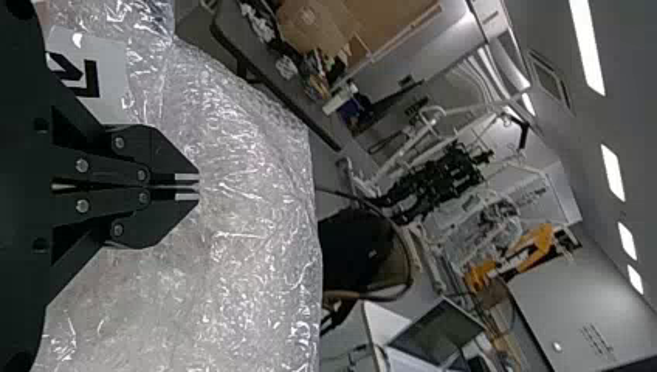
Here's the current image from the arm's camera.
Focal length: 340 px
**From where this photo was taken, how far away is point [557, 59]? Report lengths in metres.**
roughly 4.096 m

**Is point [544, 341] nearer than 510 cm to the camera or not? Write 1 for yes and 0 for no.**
0

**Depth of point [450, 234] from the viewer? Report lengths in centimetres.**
roughly 499.5 cm

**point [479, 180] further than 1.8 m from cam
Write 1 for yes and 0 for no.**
1

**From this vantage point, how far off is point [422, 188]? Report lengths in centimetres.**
roughly 318.6 cm

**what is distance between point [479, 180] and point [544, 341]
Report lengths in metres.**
roughly 7.266 m

